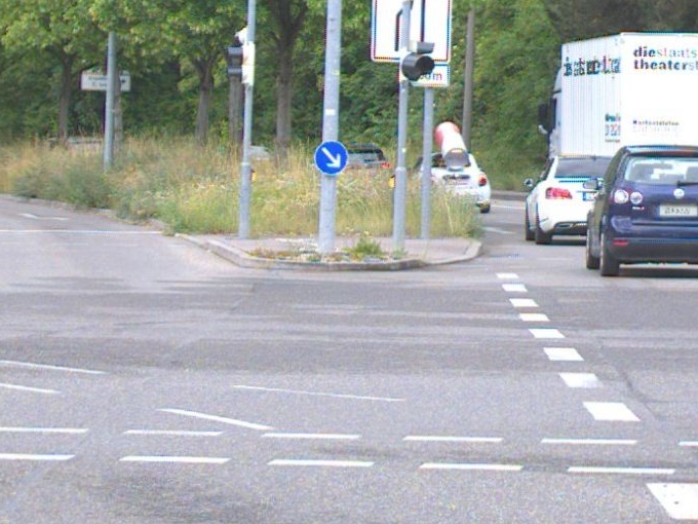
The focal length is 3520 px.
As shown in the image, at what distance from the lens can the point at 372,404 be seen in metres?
20.7

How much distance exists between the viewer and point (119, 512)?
14065 millimetres

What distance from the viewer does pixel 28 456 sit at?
55.0 ft

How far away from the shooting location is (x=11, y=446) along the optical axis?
1722cm

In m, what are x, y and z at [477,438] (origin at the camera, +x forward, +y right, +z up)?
(18.19, 0.66, -0.90)

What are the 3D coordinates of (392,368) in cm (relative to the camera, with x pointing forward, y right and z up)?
(2410, 30, -72)

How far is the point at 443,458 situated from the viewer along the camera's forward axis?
16879 millimetres

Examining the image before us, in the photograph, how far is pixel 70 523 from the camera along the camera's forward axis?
1365 centimetres

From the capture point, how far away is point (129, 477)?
15572 millimetres

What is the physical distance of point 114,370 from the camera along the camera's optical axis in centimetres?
2348

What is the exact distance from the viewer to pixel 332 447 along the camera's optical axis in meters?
17.5

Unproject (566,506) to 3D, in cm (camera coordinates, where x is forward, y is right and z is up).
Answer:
(1480, 91, -102)
